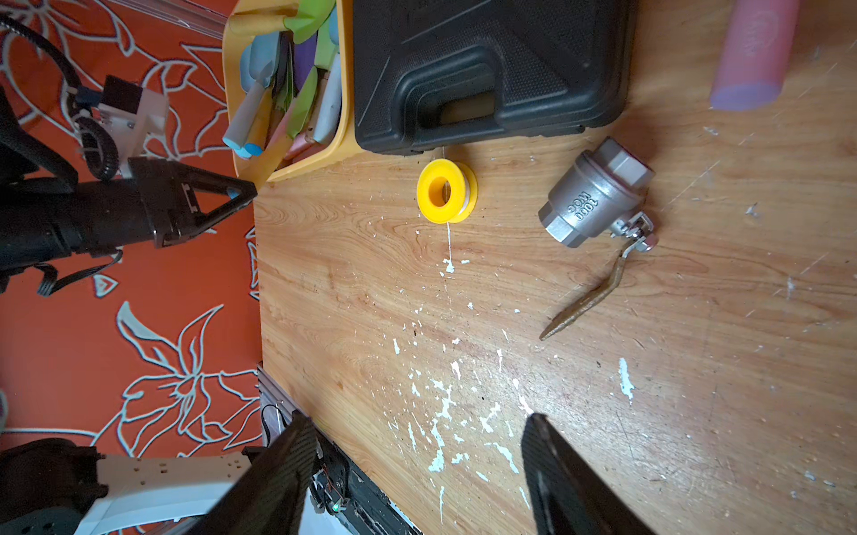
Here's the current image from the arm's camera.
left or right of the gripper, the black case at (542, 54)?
right

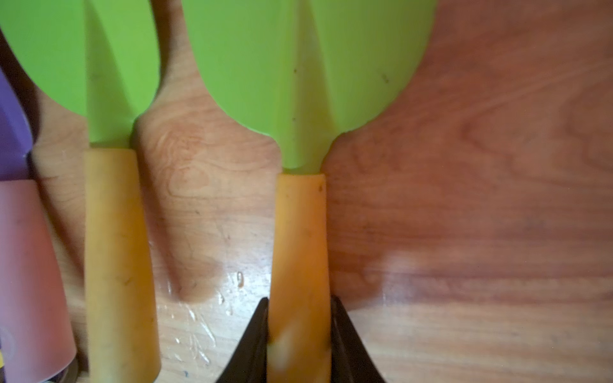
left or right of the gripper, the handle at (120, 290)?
left

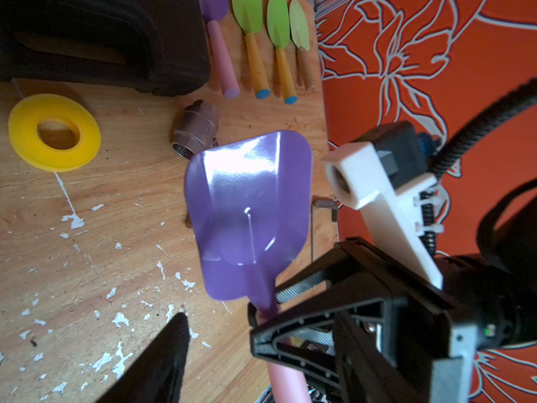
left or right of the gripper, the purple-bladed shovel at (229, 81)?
left

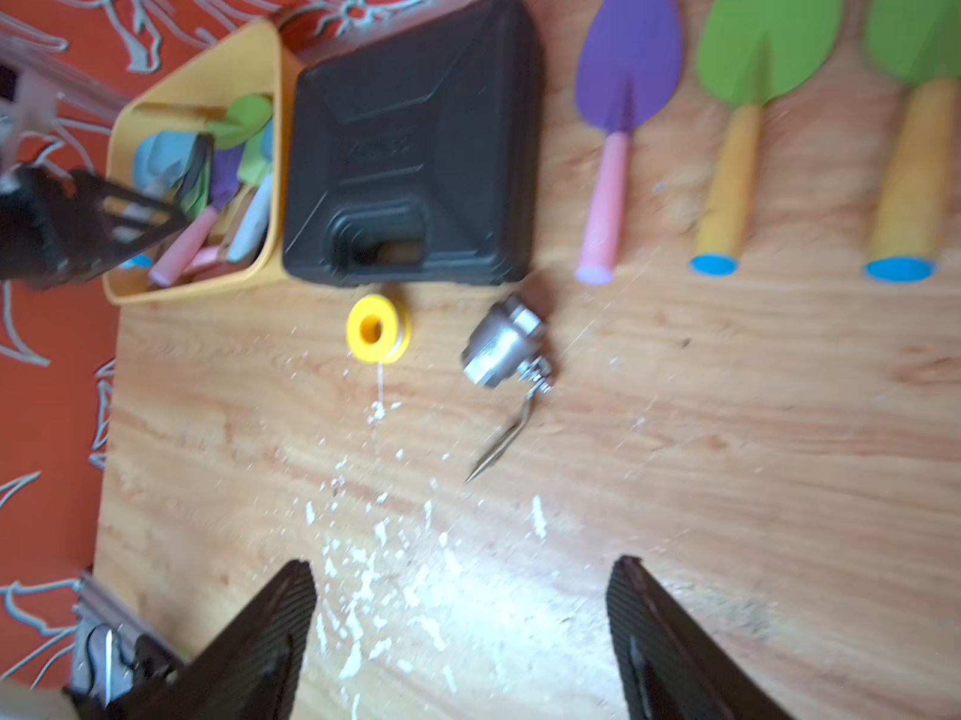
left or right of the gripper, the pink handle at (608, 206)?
right

